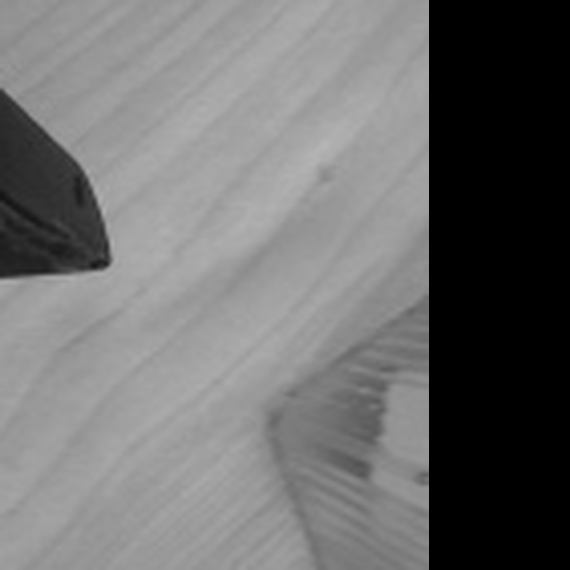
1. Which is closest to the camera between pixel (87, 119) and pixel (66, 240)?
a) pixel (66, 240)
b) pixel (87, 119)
a
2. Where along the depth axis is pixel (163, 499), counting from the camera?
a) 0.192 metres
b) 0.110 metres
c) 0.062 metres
a
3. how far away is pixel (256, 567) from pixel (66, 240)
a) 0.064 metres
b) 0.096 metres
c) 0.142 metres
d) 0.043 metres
c
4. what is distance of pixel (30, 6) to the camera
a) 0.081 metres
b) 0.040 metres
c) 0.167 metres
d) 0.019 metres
c
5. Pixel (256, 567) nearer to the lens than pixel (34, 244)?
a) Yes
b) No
b
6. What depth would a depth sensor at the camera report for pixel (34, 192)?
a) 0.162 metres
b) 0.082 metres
b
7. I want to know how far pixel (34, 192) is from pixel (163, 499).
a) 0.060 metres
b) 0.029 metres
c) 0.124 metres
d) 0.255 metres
c
